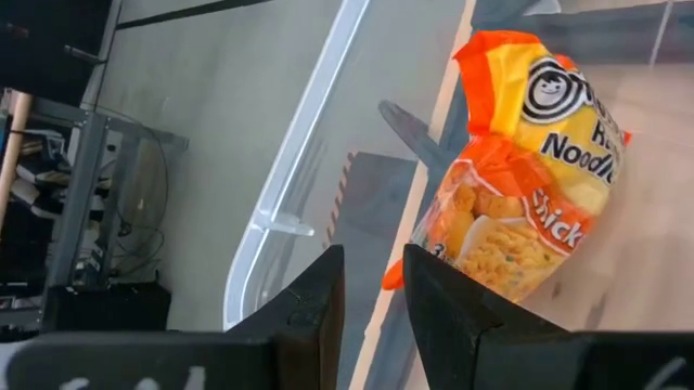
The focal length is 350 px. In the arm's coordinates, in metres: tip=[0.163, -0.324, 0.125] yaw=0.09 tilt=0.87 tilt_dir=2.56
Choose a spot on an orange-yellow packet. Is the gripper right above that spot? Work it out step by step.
Orange-yellow packet: pixel (506, 222)
Where the gripper would land: (521, 252)
Offset right in the image ≈ 0.022 m (measured parallel to the ground, though from here the point appears left of the landing spot)
Offset up in the image ≈ 0.013 m
Image right, in the arm's axes = (cos(yaw), sin(yaw)) = (cos(0.09), sin(0.09)) = (0.996, 0.090)
Image up, in the arm's axes = (-sin(yaw), cos(yaw)) = (-0.090, 0.996)
Move = offset right * image right + offset up * image up = 0.022 * (0.996, 0.090) + 0.013 * (-0.090, 0.996) = (0.021, 0.015) m
New position = tip + move = (0.163, -0.324) + (0.021, 0.015) = (0.184, -0.309) m
Length of the move = sqrt(0.021^2 + 0.015^2) = 0.026 m
Lined up (within 0.02 m)? 0.026 >= 0.02, so no
